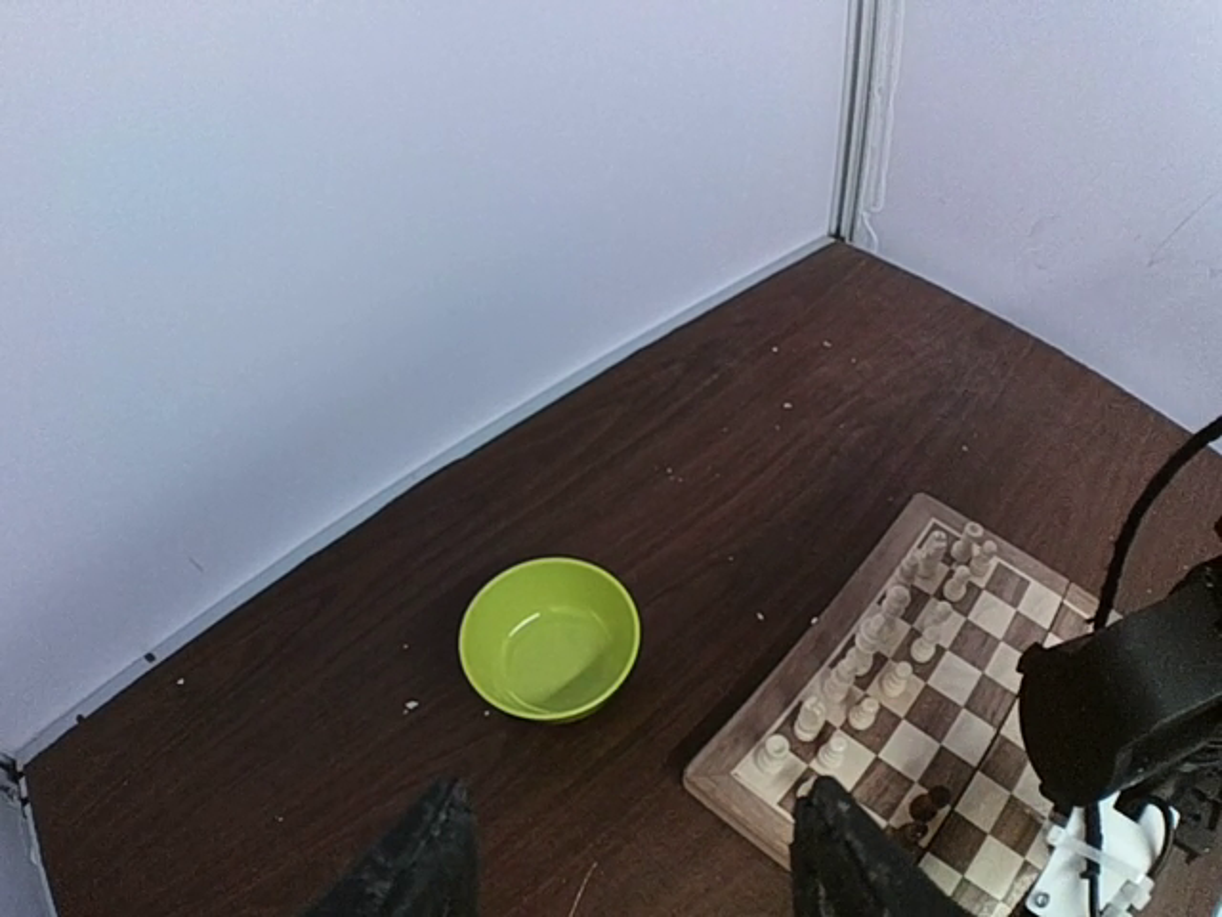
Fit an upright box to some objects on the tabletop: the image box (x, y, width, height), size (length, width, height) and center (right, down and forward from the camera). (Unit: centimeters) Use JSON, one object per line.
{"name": "green bowl", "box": [458, 558, 182, 164], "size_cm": [10.8, 9.8, 4.6], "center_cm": [-3.7, 12.2, 41.0]}

